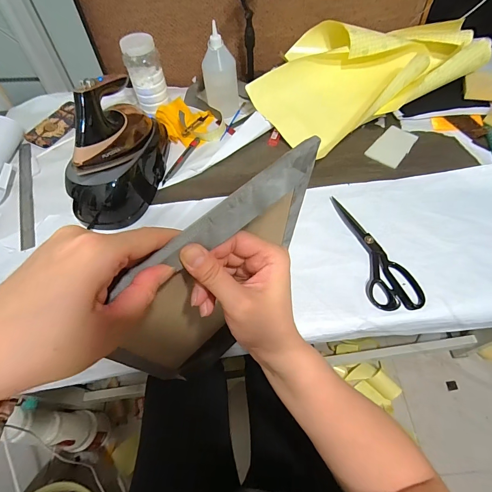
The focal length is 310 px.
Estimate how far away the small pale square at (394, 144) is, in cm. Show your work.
Edges: (364, 154), (418, 137)
True span across the line of sight ≈ 12.6 cm
Span in pixels = √((418 − 364)² + (154 − 137)²) = 57 px
Distance = focal length × true span ÷ span in pixels = 310 × 12.6 ÷ 57 = 68.5 cm
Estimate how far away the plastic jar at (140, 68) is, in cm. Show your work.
Edges: (126, 35), (154, 114)
True span across the line of sight ≈ 19.3 cm
Span in pixels = √((154 − 126)² + (114 − 35)²) = 84 px
Distance = focal length × true span ÷ span in pixels = 310 × 19.3 ÷ 84 = 71.2 cm
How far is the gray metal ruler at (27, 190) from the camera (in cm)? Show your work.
Edges: (23, 143), (27, 249)
True span across the line of sight ≈ 23.2 cm
Span in pixels = √((27 − 23)² + (249 − 143)²) = 106 px
Distance = focal length × true span ÷ span in pixels = 310 × 23.2 ÷ 106 = 67.8 cm
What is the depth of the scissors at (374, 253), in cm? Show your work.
Edges: (331, 202), (425, 296)
True span across the line of sight ≈ 23.7 cm
Span in pixels = √((425 − 331)² + (296 − 202)²) = 133 px
Distance = focal length × true span ÷ span in pixels = 310 × 23.7 ÷ 133 = 55.2 cm
